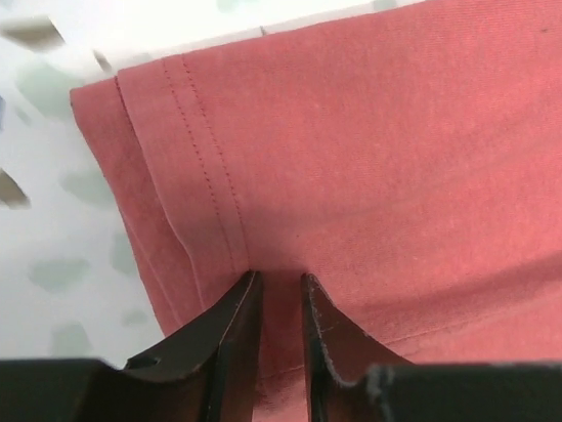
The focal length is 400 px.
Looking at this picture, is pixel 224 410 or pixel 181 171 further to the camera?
pixel 181 171

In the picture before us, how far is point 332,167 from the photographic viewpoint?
0.142 metres

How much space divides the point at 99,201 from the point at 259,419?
0.343 feet

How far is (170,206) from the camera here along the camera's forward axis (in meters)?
0.142

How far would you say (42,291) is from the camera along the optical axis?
0.150m

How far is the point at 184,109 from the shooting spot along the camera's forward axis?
13.5 centimetres

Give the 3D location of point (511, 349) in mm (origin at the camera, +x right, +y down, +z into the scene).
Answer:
(100, 61, 167)

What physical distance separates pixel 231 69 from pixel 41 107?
0.208 ft

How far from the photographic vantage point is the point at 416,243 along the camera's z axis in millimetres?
153

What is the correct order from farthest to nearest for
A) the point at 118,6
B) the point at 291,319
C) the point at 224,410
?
the point at 291,319, the point at 118,6, the point at 224,410

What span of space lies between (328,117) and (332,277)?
0.060 meters

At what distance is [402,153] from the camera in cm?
14.2

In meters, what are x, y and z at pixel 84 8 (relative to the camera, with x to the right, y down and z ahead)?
(-0.061, -0.063, 0.127)

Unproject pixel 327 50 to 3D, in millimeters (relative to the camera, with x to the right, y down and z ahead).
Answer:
(15, -53, 132)

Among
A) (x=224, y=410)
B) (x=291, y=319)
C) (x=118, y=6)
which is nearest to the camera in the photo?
(x=224, y=410)

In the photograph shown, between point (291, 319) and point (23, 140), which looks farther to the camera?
point (291, 319)

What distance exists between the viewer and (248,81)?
0.441ft

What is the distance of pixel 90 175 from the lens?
0.459 feet

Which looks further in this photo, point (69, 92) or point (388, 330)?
point (388, 330)

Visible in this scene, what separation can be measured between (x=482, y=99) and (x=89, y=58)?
13.5 cm

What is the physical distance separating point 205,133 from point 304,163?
3.6 cm

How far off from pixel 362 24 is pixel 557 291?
13.5cm

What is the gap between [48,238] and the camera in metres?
0.145
